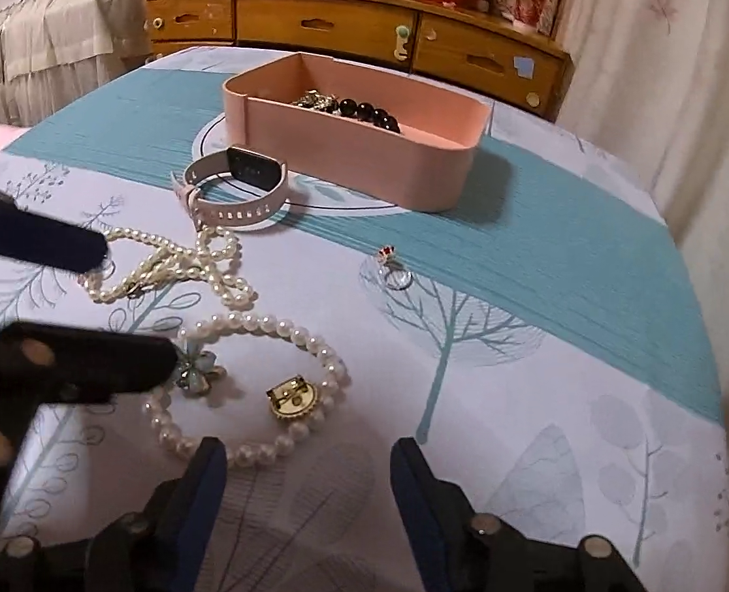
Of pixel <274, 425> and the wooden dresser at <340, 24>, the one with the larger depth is the wooden dresser at <340, 24>.
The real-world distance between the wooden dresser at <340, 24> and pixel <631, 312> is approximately 92.4 centimeters.
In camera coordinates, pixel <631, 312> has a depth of 21.8 centimeters.
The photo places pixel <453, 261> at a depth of 21.4 centimeters.
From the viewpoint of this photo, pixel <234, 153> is 22.3 centimeters away.
